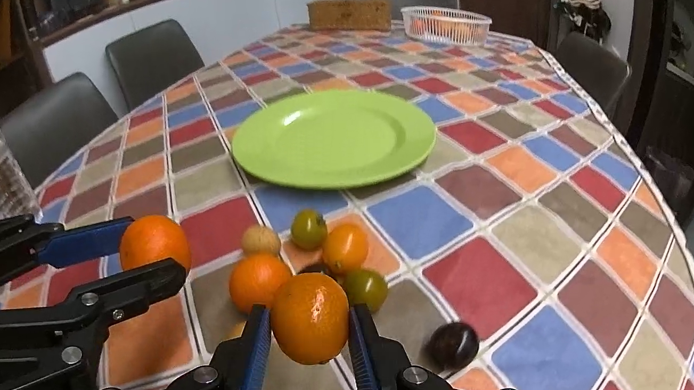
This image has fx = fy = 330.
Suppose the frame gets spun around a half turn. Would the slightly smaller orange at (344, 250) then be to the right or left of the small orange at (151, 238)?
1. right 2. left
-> 2. left
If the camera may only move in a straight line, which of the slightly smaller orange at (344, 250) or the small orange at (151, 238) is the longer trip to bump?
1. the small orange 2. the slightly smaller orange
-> 2. the slightly smaller orange
